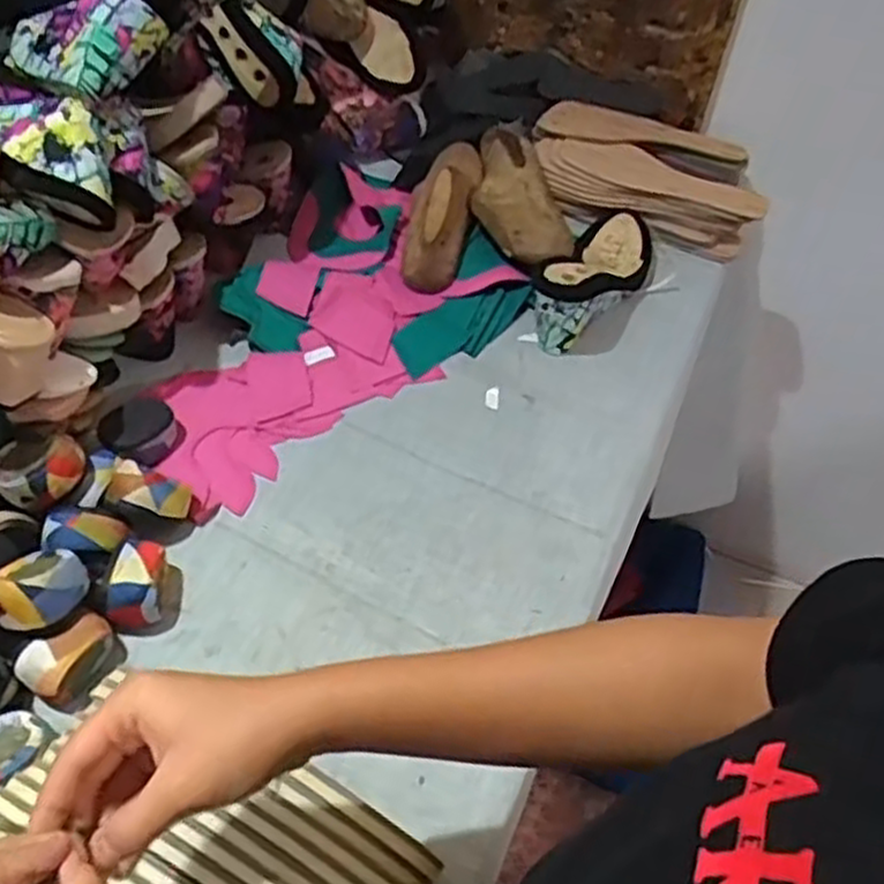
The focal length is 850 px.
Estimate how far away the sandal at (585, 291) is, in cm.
86.7
